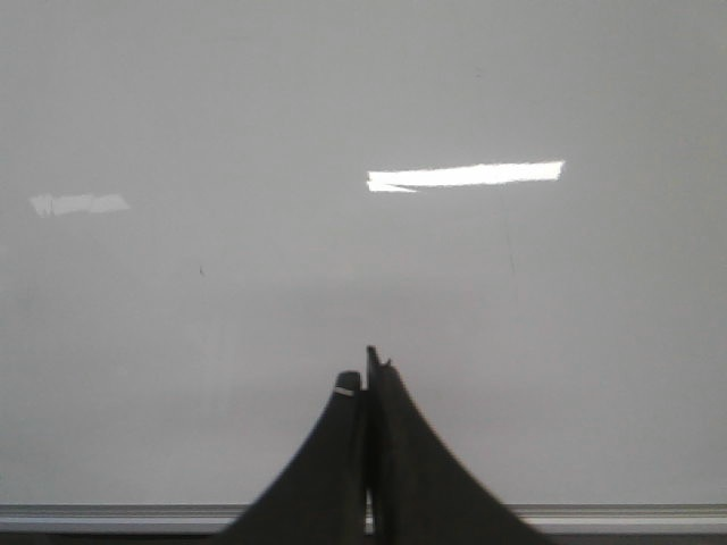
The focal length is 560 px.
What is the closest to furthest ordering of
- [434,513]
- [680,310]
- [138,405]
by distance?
[434,513]
[680,310]
[138,405]

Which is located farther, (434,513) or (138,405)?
(138,405)

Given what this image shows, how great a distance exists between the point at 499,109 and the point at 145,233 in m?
0.238

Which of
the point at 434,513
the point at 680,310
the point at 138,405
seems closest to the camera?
the point at 434,513

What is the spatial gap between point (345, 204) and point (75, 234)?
0.180 m

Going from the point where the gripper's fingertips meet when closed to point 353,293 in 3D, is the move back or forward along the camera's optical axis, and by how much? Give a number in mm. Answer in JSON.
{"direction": "forward", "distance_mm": 242}

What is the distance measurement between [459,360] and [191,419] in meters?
0.181

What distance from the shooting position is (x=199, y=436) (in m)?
0.375

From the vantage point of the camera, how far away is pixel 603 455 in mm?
355

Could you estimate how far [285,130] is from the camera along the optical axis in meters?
0.355

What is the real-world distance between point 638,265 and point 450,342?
0.123 meters

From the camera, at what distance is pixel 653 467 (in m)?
0.354

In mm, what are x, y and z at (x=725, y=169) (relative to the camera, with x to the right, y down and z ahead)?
(217, -53, 335)

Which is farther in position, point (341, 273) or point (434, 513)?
point (341, 273)

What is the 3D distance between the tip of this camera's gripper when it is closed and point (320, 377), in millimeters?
254

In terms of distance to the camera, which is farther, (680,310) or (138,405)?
(138,405)

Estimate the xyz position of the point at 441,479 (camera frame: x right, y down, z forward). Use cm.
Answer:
(1.1, 2.9, 7.4)

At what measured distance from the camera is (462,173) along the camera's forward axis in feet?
1.138

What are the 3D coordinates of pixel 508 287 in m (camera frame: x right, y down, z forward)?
(0.093, 0.018, 0.350)

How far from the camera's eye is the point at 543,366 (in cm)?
35.2

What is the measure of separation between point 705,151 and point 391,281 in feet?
0.663

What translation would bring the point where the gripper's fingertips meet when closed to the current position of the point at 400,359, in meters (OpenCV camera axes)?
(0.023, 0.032, 0.243)

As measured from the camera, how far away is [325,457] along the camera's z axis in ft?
0.264

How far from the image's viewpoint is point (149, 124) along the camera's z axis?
1.189ft

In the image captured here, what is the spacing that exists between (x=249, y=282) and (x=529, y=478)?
0.218m

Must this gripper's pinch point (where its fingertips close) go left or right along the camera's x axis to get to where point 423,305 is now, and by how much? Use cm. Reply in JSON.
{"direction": "right", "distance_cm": 3.7}

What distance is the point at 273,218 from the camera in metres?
0.359
